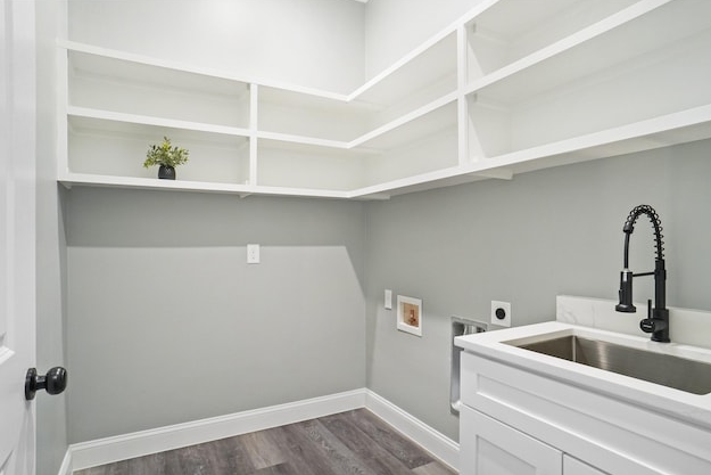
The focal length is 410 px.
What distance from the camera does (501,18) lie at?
163 centimetres

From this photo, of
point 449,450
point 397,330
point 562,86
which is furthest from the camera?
point 397,330

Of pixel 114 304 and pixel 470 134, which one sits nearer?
pixel 470 134

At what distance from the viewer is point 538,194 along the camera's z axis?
1.74 m

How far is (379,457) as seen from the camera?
7.34 feet

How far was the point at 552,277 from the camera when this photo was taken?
1.69 meters

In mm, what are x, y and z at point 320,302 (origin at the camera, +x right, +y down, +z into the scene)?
(-243, 445, 2785)

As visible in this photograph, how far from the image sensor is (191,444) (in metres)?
2.36

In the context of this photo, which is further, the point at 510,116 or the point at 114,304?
the point at 114,304

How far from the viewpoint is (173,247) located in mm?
2346

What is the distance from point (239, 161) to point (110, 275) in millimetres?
964

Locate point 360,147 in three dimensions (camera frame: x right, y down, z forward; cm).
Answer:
(3, -58, 259)

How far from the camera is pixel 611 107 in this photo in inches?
57.3

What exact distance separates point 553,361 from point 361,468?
4.71 ft

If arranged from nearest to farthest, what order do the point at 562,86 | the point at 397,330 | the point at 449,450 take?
the point at 562,86
the point at 449,450
the point at 397,330

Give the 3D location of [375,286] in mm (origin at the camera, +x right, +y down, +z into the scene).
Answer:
(143, 343, 2846)

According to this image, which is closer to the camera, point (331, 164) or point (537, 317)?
point (537, 317)

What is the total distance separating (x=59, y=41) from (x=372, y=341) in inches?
95.2

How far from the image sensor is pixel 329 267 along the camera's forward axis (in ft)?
9.25

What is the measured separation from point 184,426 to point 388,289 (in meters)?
1.47

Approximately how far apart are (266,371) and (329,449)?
0.62m

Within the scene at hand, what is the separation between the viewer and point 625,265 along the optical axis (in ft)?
4.04

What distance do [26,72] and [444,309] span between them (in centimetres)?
197
